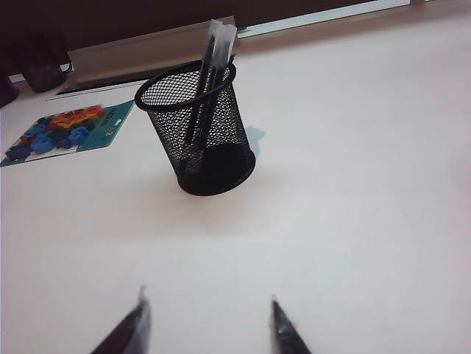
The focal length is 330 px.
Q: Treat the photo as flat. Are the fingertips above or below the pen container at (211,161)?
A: below
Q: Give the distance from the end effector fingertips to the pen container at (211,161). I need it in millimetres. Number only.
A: 213
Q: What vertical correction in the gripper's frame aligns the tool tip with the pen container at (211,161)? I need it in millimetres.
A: down: 65
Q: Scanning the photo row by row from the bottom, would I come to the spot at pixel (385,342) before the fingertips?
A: yes
